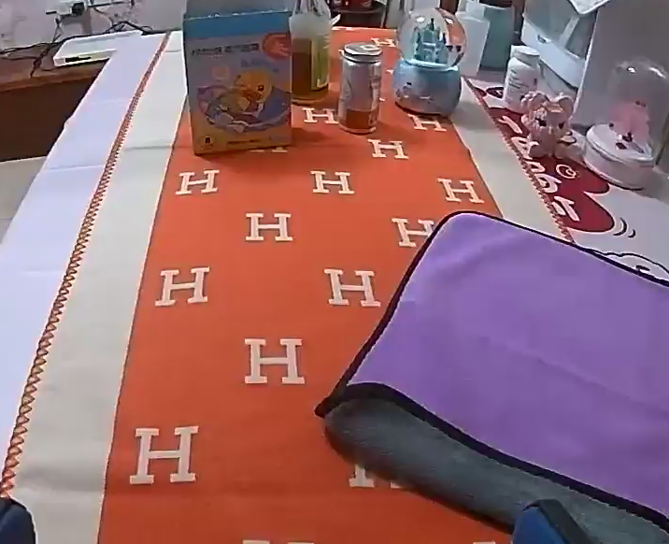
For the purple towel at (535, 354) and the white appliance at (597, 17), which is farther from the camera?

The white appliance.

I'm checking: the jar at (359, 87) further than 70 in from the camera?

No.

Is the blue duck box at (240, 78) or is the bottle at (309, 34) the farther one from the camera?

The bottle.

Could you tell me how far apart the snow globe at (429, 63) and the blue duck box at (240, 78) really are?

~11.2 in.

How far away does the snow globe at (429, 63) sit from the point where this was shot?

~30.2 in.

